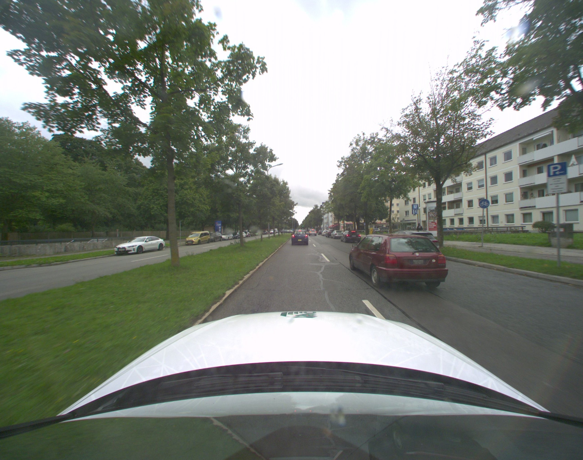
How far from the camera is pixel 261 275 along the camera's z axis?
7.21 metres

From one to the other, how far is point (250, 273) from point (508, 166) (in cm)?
4030

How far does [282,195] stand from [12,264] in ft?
91.4

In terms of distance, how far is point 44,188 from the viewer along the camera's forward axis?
22274mm

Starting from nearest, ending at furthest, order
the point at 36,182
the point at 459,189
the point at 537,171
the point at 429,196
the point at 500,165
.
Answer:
1. the point at 36,182
2. the point at 537,171
3. the point at 500,165
4. the point at 459,189
5. the point at 429,196

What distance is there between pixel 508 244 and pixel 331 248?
37.1ft

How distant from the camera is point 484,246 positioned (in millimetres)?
13096

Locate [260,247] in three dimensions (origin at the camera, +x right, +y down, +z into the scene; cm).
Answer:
(-260, 137, 1609)

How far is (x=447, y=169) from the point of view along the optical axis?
12816 mm

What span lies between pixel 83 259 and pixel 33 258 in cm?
234

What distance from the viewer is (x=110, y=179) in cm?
2991

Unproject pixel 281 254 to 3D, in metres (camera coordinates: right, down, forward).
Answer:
(-0.85, 1.55, 13.27)

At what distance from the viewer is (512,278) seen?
6528mm

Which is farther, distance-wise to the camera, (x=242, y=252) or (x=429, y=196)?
(x=429, y=196)

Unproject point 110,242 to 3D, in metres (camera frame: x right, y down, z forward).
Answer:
(-18.79, 1.34, 22.16)

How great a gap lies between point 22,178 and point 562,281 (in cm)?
3813

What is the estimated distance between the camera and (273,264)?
9.51 meters

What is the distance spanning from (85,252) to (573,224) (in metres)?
33.2

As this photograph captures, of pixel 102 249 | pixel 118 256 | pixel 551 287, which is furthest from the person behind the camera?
pixel 102 249

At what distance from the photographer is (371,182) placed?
750 inches

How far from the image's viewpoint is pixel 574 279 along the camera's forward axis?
5929 mm

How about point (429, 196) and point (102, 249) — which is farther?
point (429, 196)

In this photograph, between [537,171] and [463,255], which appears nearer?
[463,255]
